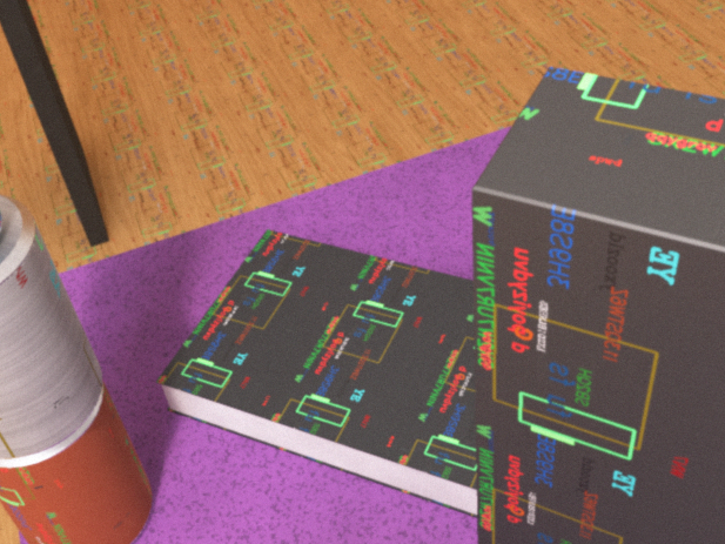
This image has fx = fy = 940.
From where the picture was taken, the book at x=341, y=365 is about 23 inches away.
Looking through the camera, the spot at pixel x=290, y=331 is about 23 inches away.
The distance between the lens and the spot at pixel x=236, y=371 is 23 inches.
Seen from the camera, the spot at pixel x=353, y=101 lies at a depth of 88 inches.
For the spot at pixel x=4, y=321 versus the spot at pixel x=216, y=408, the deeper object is the spot at pixel x=216, y=408.
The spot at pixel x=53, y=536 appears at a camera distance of 19 inches.
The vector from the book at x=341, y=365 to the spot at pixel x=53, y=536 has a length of 7 inches.
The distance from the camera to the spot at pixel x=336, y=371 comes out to 22 inches.
